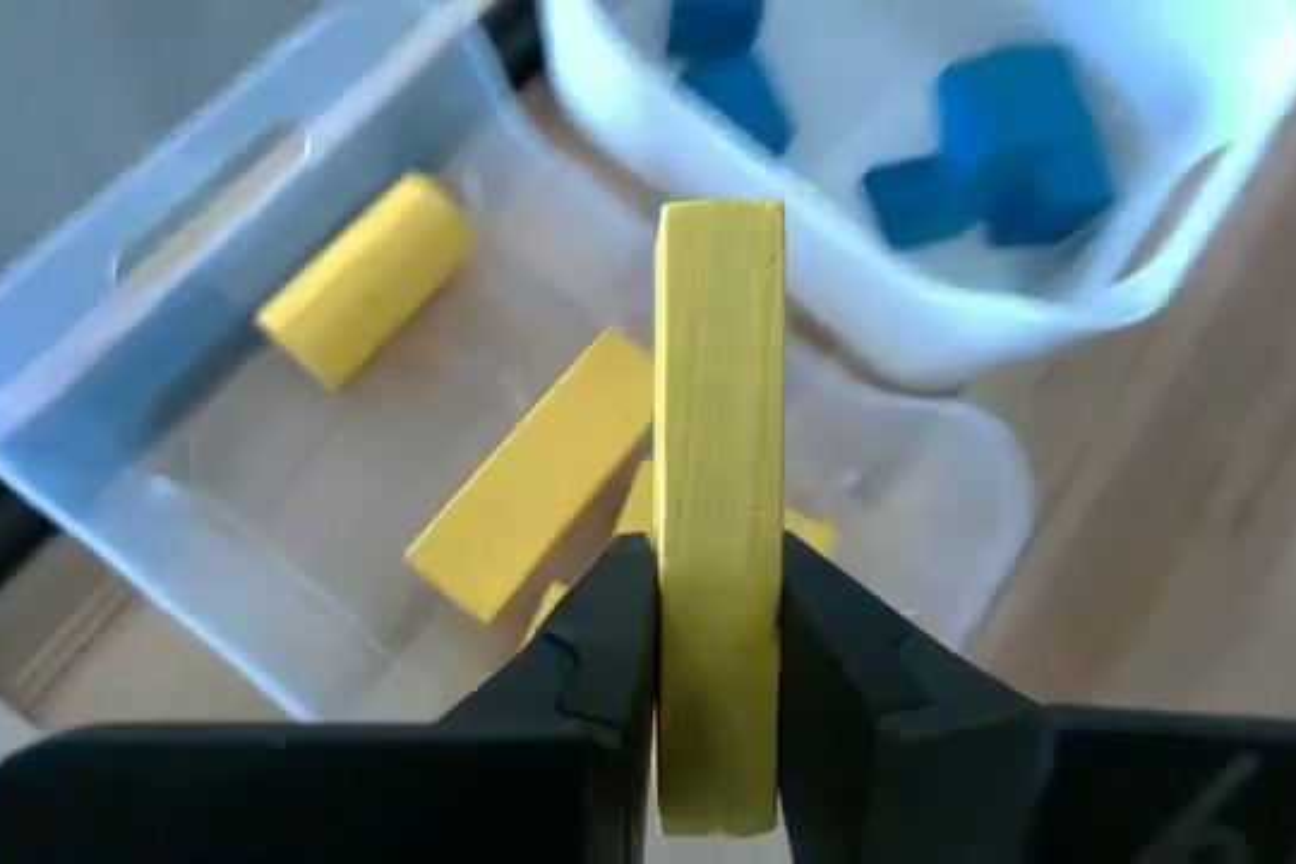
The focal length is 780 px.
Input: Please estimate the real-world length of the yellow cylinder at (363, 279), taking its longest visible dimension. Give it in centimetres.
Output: 6.5
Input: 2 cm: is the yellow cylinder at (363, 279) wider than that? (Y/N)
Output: Y.
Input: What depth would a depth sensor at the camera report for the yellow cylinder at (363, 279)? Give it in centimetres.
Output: 21.5
